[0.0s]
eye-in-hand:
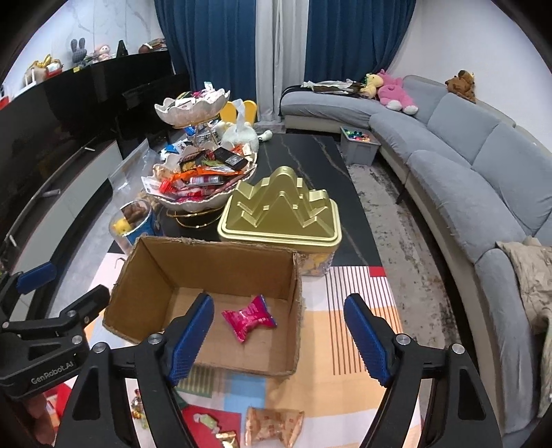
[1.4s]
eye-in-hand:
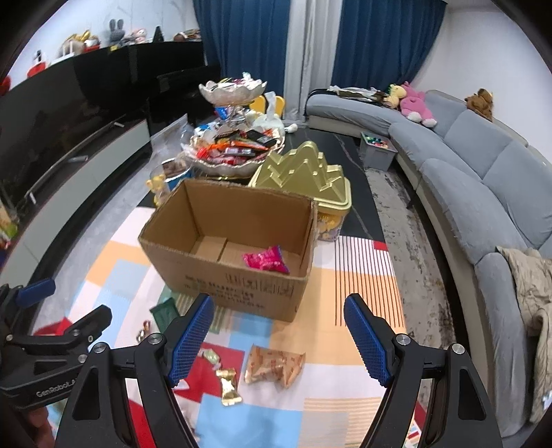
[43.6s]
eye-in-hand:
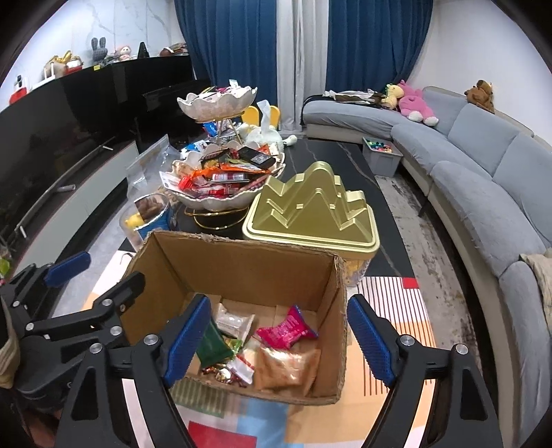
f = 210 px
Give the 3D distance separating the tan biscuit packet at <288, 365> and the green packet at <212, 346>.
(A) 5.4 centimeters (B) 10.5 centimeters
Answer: B
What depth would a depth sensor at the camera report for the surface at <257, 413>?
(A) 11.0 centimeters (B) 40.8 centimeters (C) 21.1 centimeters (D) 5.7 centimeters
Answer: C
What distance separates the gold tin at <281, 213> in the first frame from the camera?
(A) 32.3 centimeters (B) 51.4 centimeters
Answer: A
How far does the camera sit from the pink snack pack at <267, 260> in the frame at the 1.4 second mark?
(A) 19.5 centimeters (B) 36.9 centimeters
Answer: B
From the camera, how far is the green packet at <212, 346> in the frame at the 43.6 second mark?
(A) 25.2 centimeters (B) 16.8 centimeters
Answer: A
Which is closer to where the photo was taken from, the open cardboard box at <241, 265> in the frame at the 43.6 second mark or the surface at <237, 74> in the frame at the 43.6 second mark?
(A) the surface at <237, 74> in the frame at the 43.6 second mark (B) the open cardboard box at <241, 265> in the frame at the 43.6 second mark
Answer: B
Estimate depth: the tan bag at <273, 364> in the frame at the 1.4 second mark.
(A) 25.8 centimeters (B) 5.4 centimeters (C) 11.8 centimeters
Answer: A
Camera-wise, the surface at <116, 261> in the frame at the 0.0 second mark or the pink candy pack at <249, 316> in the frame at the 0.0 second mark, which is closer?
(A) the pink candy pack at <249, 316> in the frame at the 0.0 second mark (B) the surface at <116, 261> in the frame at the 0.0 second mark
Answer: A
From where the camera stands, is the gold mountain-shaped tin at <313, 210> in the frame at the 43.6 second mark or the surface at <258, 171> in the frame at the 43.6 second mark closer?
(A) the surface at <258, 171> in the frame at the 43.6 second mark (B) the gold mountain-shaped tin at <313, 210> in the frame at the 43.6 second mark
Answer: B
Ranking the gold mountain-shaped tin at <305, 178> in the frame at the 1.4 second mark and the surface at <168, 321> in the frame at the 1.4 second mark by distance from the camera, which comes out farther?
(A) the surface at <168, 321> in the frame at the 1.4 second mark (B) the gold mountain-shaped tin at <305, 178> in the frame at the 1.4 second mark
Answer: B
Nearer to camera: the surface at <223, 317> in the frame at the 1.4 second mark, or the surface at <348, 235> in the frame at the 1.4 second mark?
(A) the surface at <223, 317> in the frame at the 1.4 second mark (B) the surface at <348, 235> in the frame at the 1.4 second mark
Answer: A
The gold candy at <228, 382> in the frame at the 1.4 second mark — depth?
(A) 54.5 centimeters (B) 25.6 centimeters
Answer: B
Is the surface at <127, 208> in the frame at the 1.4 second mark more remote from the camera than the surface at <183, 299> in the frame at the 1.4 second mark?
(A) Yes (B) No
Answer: A
